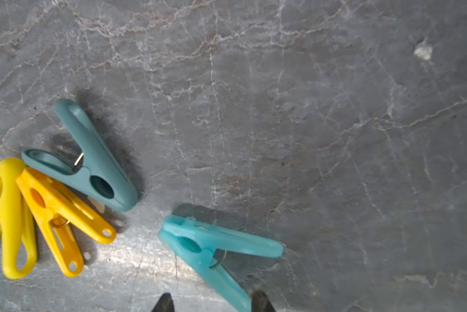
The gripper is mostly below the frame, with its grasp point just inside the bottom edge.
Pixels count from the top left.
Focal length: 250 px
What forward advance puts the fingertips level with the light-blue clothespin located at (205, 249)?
The light-blue clothespin located at (205, 249): 0.9 in.
